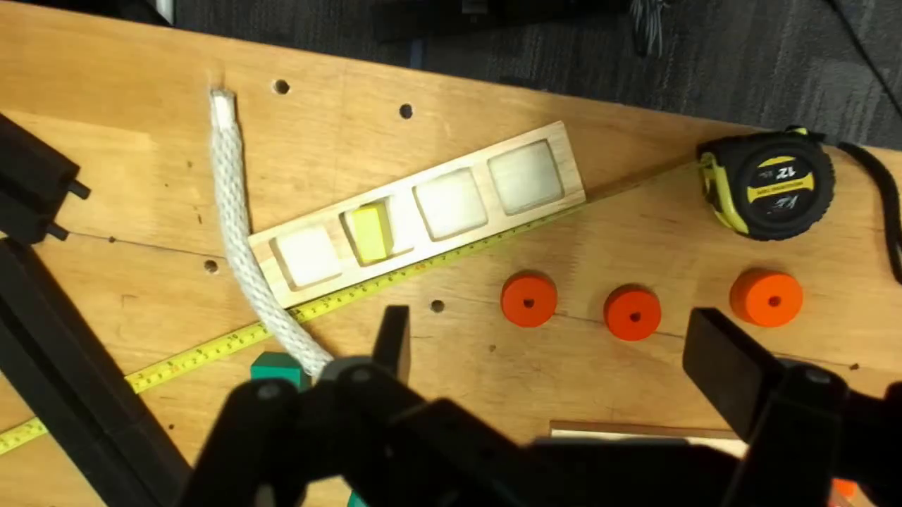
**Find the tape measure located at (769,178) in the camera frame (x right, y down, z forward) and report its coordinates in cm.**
[17.9, -4.4, 29.2]

